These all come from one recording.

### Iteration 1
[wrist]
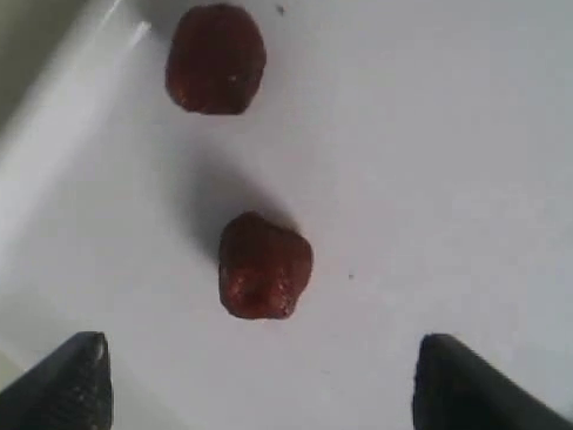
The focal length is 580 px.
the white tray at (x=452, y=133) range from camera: 15.3 cm.
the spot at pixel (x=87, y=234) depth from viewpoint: 17.8 cm.
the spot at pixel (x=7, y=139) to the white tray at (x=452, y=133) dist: 12.5 cm.

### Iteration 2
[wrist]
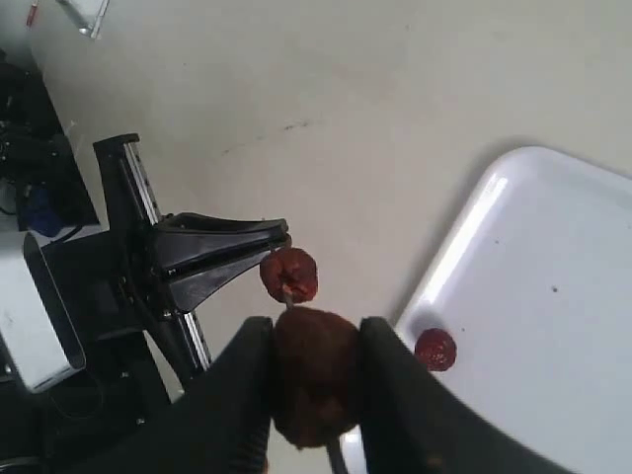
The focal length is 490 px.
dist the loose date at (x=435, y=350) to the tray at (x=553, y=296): 7.3 cm.
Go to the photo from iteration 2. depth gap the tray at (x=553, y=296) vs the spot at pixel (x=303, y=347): 17.0 cm.
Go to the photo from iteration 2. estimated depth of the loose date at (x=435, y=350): 29.6 cm.
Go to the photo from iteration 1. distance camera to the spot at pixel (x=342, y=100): 15.5 cm.
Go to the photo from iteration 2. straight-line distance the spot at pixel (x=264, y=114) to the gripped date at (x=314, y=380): 45.7 cm.
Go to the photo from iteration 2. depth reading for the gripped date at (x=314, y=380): 10.2 cm.
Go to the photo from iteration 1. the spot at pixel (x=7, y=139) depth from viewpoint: 16.6 cm.
